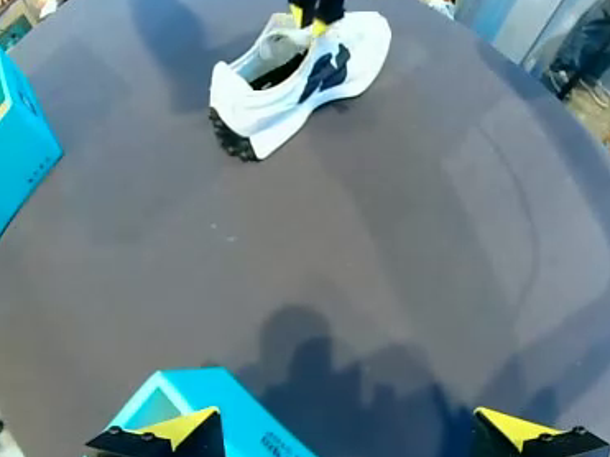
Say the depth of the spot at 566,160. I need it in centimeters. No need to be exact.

41

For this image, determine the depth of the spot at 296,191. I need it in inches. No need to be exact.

16

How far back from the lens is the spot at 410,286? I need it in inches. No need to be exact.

14

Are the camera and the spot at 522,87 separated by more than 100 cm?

no

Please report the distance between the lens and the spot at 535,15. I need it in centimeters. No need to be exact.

60

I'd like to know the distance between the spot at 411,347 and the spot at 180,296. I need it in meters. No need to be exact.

0.25

